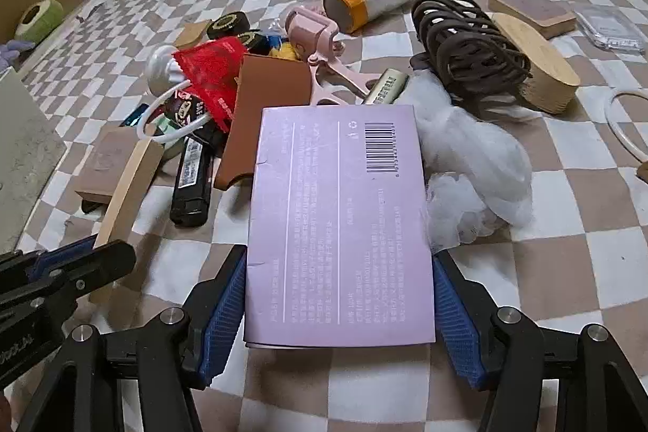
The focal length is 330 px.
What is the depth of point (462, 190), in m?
0.108
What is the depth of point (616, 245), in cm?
11.3
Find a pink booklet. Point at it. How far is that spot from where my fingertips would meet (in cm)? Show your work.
Where the fingertips would meet: at (342, 258), depth ~ 12.9 cm
Pink booklet: at (338, 267), depth ~ 10.4 cm
Forward = object depth - fingertip depth = 10.4 - 12.9 = -2.5 cm
Right of the fingertips ~ -0.2 cm
Down from the fingertips ~ -0.4 cm
Distance = sqrt(forward**2 + right**2 + down**2) = sqrt((-2.5)**2 + (-0.2)**2 + (-0.4)**2) = 2.5 cm
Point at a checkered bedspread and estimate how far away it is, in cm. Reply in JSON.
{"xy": [379, 419], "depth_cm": 9.7}
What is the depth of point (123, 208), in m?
0.145
